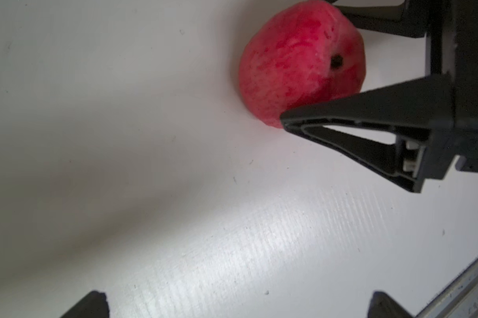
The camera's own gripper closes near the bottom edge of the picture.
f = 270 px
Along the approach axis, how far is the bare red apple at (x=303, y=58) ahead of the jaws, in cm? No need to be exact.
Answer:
9
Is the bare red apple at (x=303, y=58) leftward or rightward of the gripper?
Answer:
right
